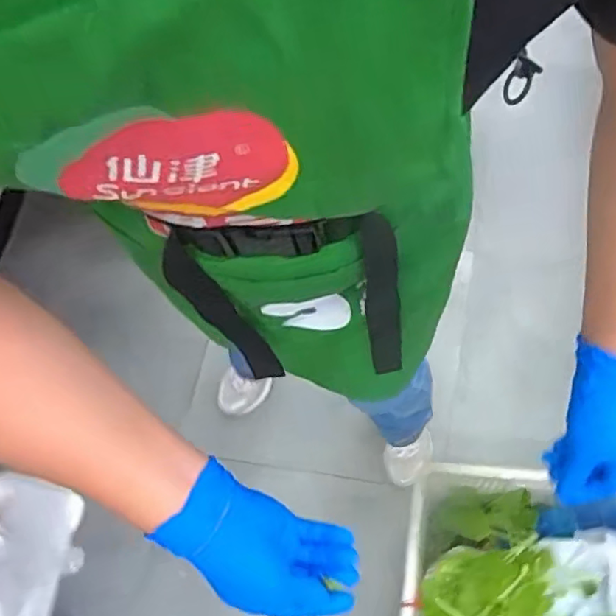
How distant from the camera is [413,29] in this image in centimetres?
19.0

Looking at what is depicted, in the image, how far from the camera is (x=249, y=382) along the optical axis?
4.049 feet

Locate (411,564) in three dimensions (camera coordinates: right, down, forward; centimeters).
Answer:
(16.1, 40.4, 82.4)

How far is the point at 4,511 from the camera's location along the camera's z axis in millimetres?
766

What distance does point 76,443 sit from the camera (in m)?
0.339

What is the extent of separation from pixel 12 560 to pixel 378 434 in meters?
0.722

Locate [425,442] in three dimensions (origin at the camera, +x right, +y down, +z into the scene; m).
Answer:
(0.251, 0.287, 1.146)

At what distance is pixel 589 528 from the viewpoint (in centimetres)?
87.8

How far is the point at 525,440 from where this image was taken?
110.4cm

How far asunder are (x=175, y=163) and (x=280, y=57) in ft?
0.186

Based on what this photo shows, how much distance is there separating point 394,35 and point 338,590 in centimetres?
37.5

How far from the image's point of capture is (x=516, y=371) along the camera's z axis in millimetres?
1187

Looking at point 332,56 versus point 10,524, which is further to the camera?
point 10,524

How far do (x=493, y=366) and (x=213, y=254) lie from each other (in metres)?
0.948

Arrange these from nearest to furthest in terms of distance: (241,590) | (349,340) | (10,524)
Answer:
(241,590) → (349,340) → (10,524)

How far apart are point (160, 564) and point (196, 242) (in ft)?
3.201

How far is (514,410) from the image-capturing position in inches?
45.13

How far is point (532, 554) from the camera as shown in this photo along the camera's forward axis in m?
0.879

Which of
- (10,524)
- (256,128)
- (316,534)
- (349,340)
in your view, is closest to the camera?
(256,128)

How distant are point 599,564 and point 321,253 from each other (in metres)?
0.787

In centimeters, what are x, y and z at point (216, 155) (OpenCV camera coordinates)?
(-3.0, -5.3, 22.9)

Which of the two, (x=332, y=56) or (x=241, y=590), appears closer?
(x=332, y=56)

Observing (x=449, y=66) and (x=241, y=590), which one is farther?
(x=241, y=590)
